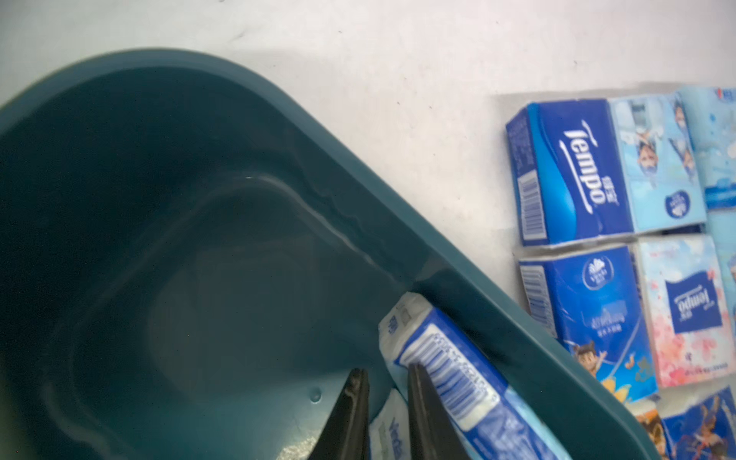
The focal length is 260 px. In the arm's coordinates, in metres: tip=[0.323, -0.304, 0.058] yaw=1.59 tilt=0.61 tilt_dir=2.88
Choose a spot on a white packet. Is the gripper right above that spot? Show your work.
White packet: pixel (392, 428)
Where the gripper would land: (366, 345)
Gap right in the picture ≈ 0.008 m
Gap up in the picture ≈ -0.024 m
Picture right, in the arm's axes = (cos(yaw), sin(yaw)) = (cos(1.59), sin(1.59)) = (-0.019, 1.000)
Picture up, in the arm's axes = (-sin(yaw), cos(yaw)) = (-1.000, -0.019)
Move = gap right · picture right + gap up · picture up = 0.008 · (-0.019, 1.000) + (-0.024) · (-1.000, -0.019) = (0.024, 0.008) m
Target = tip + move = (0.323, -0.304) + (0.024, 0.008) = (0.347, -0.296) m
Length of the move = √(0.024² + 0.008²) = 0.025 m
Lined up (within 0.02 m)? 0.025 ≥ 0.02, so no
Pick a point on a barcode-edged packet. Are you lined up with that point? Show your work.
Barcode-edged packet: pixel (446, 370)
Where the gripper would land: (366, 345)
Gap right in the picture ≈ 0.022 m
Gap up in the picture ≈ 0.004 m
Picture right, in the arm's axes = (cos(yaw), sin(yaw)) = (cos(1.59), sin(1.59)) = (-0.019, 1.000)
Picture up, in the arm's axes = (-sin(yaw), cos(yaw)) = (-1.000, -0.019)
Move = gap right · picture right + gap up · picture up = 0.022 · (-0.019, 1.000) + 0.004 · (-1.000, -0.019) = (-0.004, 0.022) m
Target = tip + move = (0.323, -0.304) + (-0.004, 0.022) = (0.319, -0.282) m
Length of the move = √((-0.004)² + 0.022²) = 0.022 m
Lined up (within 0.02 m)? 0.022 ≥ 0.02, so no
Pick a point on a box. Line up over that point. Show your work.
Box: pixel (160, 199)
Where the gripper would land: (366, 345)
Gap right in the picture ≈ -0.095 m
Gap up in the picture ≈ 0.066 m
Picture right, in the arm's axes = (cos(yaw), sin(yaw)) = (cos(1.59), sin(1.59)) = (-0.019, 1.000)
Picture up, in the arm's axes = (-sin(yaw), cos(yaw)) = (-1.000, -0.019)
Move = gap right · picture right + gap up · picture up = -0.095 · (-0.019, 1.000) + 0.066 · (-1.000, -0.019) = (-0.064, -0.096) m
Target = tip + move = (0.323, -0.304) + (-0.064, -0.096) = (0.259, -0.400) m
Length of the move = √((-0.064)² + (-0.096)²) = 0.115 m
Already lined up (within 0.02 m)? 0.115 ≥ 0.02, so no
